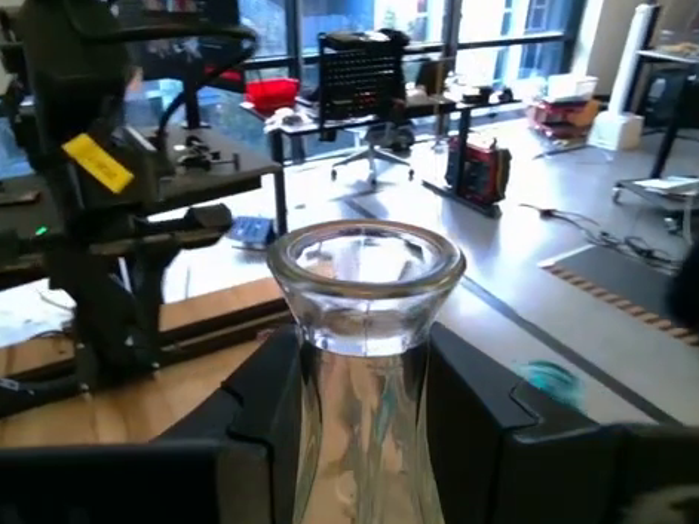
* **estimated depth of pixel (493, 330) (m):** 2.30
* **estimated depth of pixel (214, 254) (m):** 2.78
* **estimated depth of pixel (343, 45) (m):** 2.23
